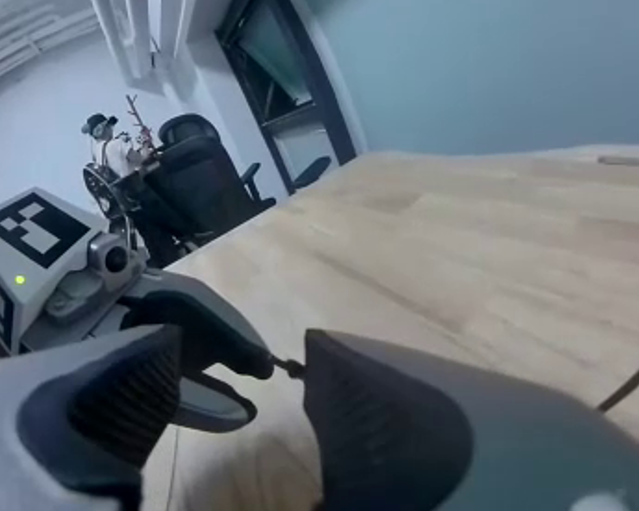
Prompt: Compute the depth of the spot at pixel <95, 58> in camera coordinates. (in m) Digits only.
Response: 1.741

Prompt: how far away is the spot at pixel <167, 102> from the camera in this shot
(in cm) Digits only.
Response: 227.7

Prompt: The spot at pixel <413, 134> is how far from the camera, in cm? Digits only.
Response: 114.4

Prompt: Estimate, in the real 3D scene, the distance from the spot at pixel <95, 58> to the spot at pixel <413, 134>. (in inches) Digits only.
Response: 120.0

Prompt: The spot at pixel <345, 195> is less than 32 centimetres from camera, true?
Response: No.

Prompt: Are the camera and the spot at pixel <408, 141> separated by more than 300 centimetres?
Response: No.

